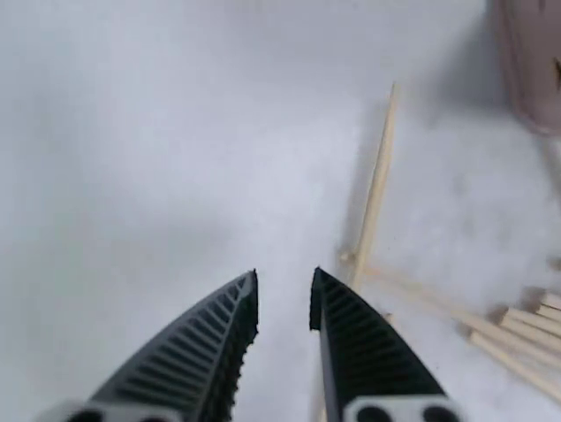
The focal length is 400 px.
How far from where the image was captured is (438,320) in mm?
165

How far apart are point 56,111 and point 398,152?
13.8cm

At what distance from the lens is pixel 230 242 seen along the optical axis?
0.556ft

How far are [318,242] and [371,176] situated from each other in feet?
0.112

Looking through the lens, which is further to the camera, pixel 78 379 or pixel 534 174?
pixel 78 379

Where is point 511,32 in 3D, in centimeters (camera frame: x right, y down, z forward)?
(7.9, -6.1, 13.8)

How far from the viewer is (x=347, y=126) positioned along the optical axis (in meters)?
0.153

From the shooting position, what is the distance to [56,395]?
0.198 meters

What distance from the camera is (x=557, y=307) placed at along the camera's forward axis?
159 mm

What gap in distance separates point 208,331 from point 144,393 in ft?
0.074

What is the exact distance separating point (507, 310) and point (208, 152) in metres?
0.134

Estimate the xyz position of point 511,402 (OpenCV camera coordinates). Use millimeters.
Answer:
(97, 80, 172)

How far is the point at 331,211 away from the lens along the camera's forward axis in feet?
0.529

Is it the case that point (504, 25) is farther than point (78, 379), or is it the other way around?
point (78, 379)

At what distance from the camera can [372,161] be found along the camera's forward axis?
0.155 m

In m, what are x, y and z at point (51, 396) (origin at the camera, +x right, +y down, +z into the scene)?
(-0.114, 0.092, 0.199)

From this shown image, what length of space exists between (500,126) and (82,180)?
0.544 feet

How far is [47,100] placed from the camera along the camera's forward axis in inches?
6.42

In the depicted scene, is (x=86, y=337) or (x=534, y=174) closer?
(x=534, y=174)

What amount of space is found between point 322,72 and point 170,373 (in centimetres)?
11.4

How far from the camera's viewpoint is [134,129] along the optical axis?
16.2cm
